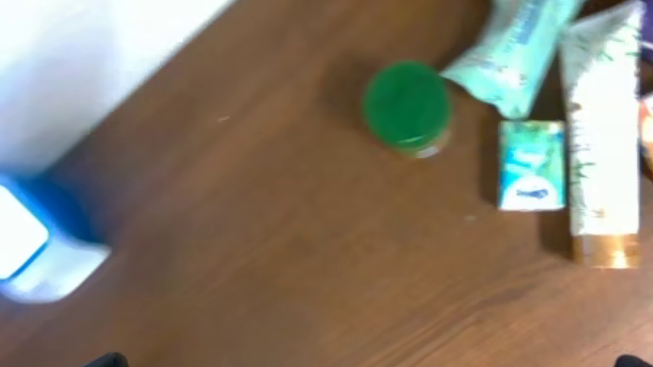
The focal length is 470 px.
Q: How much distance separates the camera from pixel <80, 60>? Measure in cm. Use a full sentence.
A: In camera coordinates, pixel <80, 60> has a depth of 49.4 cm.
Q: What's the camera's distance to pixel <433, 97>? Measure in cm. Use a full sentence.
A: Pixel <433, 97> is at a depth of 36.3 cm.
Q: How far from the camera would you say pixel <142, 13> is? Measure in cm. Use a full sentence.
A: Along the camera's viewing axis, pixel <142, 13> is 48.9 cm out.
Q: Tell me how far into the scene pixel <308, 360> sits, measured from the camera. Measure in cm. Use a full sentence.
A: Along the camera's viewing axis, pixel <308, 360> is 46.4 cm out.
